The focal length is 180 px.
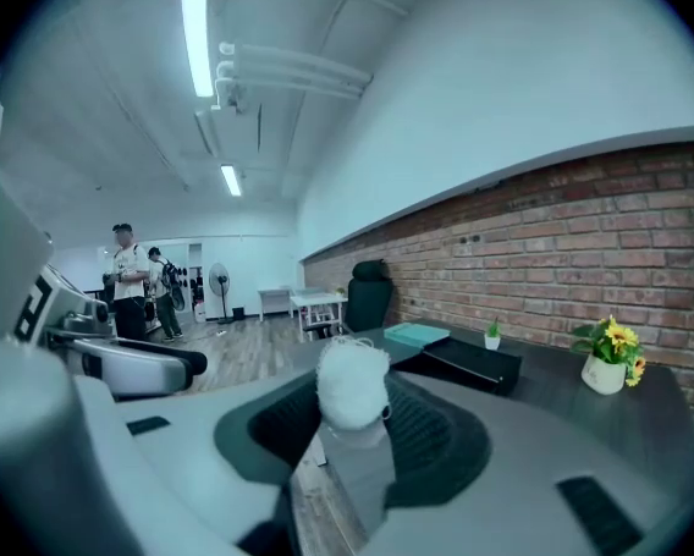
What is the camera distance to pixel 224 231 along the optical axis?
391.7cm

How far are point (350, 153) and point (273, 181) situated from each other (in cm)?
269.3

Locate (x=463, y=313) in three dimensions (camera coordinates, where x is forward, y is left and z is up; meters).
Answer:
(0.824, -0.587, -0.181)

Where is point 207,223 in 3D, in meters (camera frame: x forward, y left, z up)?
(3.759, 3.361, 1.307)

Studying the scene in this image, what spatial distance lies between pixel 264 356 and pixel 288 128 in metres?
3.208

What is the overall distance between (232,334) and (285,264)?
6.754 ft

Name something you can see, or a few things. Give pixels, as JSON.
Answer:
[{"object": "fluffy white ball", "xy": [352, 384]}]

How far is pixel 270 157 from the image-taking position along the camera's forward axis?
2779 millimetres

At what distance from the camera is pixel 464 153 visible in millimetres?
613

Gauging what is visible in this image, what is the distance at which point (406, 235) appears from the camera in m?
1.200

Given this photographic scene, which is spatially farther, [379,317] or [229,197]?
[229,197]

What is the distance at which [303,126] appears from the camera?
2.075 meters

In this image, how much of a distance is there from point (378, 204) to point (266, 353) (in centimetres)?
229.1

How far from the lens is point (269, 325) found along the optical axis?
11.879 ft

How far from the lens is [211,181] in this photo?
336.4cm

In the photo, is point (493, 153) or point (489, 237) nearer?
point (493, 153)

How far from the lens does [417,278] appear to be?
1.129 m

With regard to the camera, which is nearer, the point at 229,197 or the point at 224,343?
the point at 224,343
